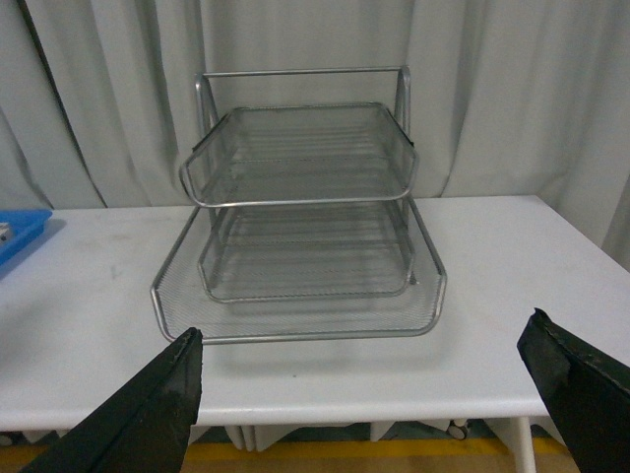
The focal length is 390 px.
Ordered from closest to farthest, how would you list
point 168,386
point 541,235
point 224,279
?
point 168,386, point 224,279, point 541,235

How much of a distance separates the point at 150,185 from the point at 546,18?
2.368ft

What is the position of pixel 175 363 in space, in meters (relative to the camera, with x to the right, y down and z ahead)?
(-0.030, 0.026, 0.085)

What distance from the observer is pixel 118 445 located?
0.215 feet

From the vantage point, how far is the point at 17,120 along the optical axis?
672 mm

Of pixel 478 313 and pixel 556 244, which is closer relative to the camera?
pixel 478 313

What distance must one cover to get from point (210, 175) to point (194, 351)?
427 millimetres

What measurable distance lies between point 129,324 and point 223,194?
206 mm

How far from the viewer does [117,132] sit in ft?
2.209

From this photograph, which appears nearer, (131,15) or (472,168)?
(131,15)

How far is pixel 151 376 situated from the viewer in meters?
0.080

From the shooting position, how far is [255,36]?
1.974ft

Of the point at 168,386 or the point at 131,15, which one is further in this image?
the point at 131,15

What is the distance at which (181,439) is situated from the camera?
3.40 inches

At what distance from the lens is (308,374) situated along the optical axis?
1.383ft

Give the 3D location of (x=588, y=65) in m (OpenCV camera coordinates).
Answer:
(0.425, -0.274, 0.606)

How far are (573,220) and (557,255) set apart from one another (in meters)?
0.175

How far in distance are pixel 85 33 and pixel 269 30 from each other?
29.3 centimetres

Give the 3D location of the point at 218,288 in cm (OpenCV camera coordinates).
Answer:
(-13.3, 6.4, 53.5)

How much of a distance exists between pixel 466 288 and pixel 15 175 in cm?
83.4

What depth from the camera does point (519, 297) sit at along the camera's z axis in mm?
521

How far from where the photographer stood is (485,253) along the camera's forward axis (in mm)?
611

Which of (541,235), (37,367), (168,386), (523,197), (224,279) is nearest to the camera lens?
(168,386)
